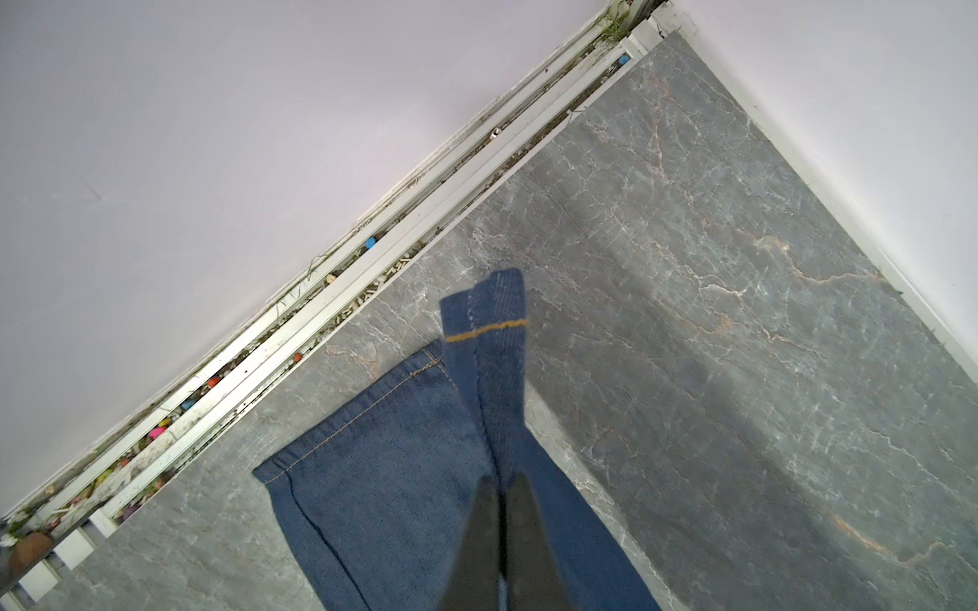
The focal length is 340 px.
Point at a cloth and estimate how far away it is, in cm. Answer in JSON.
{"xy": [372, 484], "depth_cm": 26.5}
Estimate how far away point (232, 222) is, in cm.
21.6
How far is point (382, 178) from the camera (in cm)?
30.3
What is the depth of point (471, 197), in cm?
31.9
